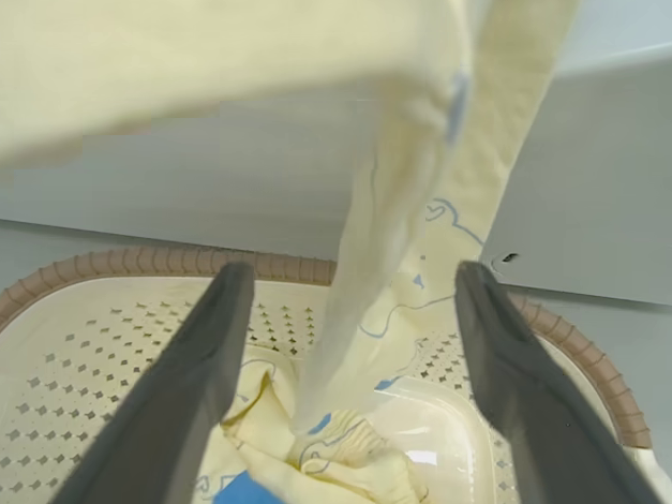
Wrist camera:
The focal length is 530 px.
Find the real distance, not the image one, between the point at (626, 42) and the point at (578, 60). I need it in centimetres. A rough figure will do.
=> 1
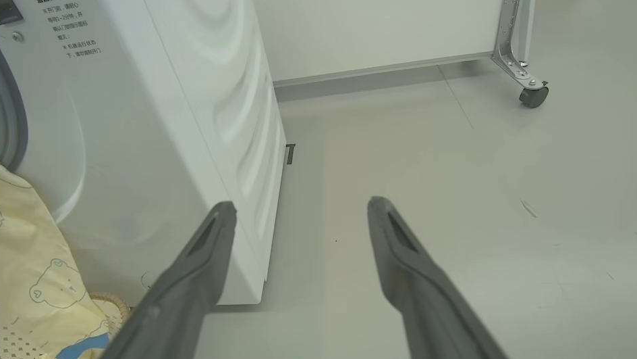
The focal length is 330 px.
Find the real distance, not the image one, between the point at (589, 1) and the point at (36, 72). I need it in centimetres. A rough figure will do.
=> 157
